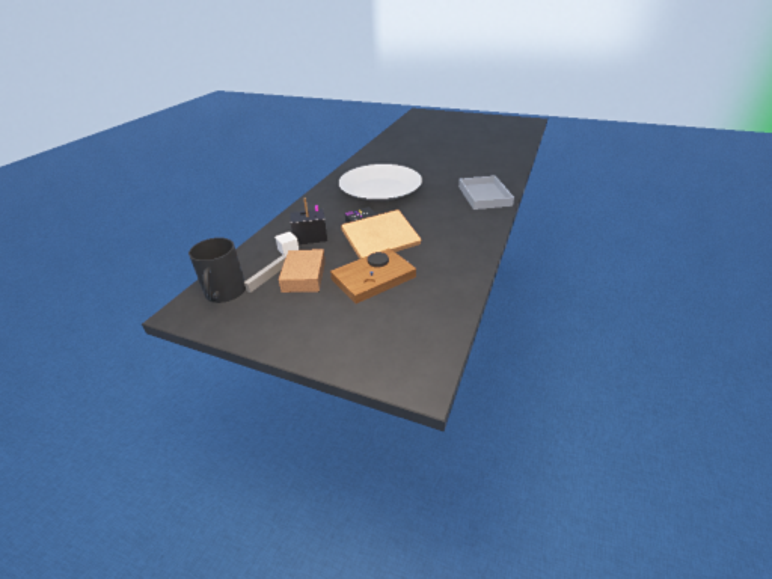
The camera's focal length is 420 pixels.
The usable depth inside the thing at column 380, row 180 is 1.2 inches.
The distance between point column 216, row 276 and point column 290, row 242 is 8.3 inches.
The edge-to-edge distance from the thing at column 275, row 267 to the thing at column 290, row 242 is 1.1 inches.
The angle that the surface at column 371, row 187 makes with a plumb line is 89°.
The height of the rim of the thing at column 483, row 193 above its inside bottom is 0.8 inches.
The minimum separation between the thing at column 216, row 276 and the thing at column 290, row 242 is 4.6 inches.
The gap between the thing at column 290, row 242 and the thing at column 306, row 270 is 1.2 inches.
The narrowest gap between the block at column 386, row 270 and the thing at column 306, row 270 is 0.8 inches.
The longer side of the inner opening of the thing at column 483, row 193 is 5.7 inches.
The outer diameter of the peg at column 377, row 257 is 1.9 inches.
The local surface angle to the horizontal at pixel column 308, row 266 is 0°.
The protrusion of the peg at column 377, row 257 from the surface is 0.4 inches.
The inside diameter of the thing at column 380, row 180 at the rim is 9.5 inches.
